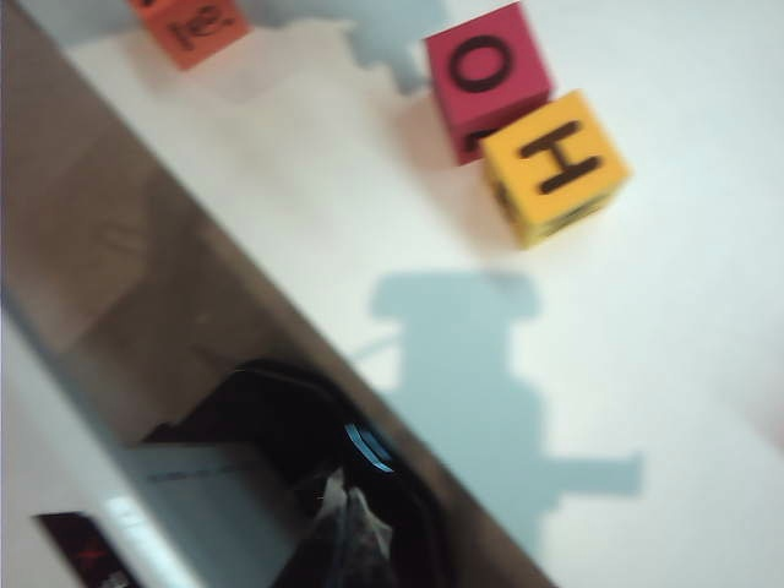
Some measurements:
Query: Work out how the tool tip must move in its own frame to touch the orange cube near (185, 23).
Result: 120 millimetres to the left / 45 millimetres up / 292 millimetres forward
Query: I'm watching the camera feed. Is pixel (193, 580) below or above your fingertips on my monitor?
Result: below
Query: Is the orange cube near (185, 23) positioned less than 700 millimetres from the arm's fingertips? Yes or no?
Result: yes
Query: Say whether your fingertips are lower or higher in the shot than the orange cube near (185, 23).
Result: lower
